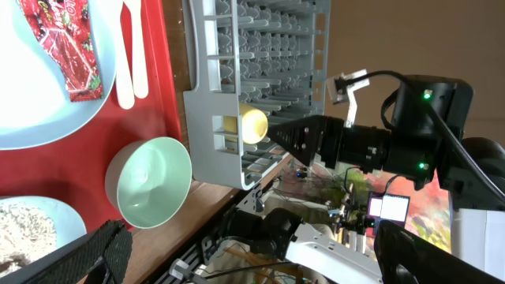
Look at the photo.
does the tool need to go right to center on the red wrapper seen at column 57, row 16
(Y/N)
N
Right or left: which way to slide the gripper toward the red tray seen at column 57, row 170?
left
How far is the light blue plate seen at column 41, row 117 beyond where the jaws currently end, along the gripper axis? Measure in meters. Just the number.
0.159
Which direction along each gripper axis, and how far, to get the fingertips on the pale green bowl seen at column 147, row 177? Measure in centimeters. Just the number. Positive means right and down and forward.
[-15.1, 13.3, 23.6]
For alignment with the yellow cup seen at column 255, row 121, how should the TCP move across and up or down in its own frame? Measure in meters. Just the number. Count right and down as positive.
[0.003, 0.079]
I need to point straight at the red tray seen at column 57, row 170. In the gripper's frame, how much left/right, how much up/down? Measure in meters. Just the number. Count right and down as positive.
[-0.205, 0.070]
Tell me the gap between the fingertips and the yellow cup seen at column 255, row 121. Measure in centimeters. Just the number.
32.5
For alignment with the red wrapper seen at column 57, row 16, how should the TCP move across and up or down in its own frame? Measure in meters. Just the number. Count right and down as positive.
[-0.182, -0.074]
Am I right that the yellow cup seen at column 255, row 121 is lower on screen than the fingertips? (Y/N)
N
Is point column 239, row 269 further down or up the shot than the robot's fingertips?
down
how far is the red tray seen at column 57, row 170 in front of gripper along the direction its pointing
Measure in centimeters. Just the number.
15.4
